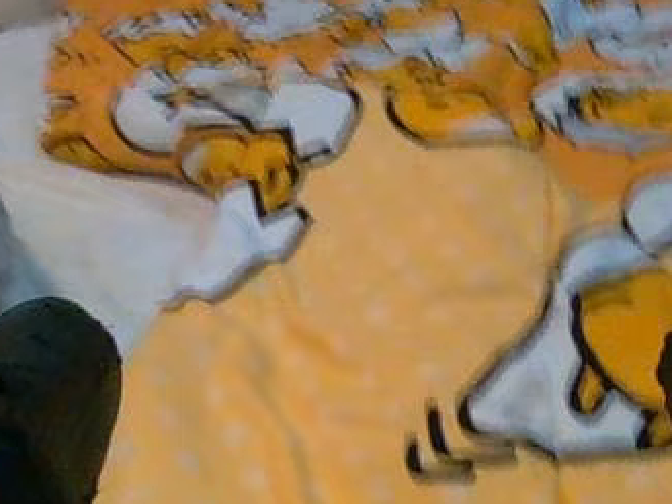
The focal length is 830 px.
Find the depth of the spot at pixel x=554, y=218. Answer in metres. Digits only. 0.447
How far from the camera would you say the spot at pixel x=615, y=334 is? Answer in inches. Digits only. 14.9
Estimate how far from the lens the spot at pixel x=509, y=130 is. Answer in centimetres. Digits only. 50.0
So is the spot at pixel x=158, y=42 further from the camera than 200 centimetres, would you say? No.
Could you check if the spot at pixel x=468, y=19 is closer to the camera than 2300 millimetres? Yes.
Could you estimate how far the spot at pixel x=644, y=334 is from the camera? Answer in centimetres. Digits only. 37.9
